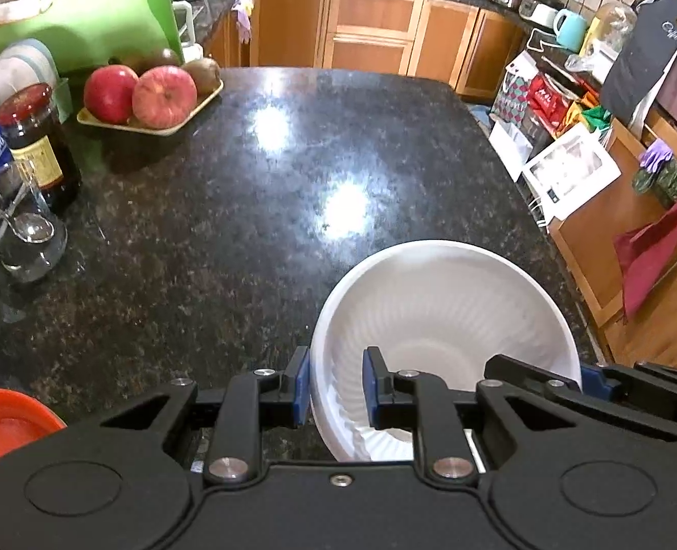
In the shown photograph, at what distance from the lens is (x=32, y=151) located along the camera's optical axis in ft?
0.900

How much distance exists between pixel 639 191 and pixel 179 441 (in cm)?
164.0

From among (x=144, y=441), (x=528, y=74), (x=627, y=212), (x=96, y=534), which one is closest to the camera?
(x=96, y=534)

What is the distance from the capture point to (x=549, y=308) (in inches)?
6.76

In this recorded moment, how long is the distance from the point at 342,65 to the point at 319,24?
1.211 feet

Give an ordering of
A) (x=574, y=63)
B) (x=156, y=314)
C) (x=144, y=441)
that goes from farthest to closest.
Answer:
(x=574, y=63) > (x=156, y=314) > (x=144, y=441)

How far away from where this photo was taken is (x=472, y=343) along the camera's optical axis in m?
0.202

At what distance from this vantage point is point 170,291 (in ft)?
1.002

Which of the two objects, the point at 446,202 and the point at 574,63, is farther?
the point at 574,63

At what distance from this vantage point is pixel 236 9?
1.475m

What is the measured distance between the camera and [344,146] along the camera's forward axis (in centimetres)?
44.6

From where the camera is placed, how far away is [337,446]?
0.414ft

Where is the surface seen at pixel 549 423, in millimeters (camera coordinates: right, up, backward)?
(49, -35, -75)

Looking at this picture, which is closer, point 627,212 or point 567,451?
point 567,451

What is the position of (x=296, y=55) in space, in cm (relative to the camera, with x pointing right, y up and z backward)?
(-30.0, 152.1, -233.1)

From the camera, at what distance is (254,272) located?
1.072 ft

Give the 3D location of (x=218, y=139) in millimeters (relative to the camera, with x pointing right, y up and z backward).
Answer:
(-148, 167, -433)

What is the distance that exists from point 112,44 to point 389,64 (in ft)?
7.904

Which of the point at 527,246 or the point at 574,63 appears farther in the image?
the point at 574,63

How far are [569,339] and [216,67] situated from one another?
53.3 centimetres

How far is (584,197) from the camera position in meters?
1.334

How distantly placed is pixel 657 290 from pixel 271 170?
1.549 metres

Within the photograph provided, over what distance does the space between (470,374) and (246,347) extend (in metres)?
0.167
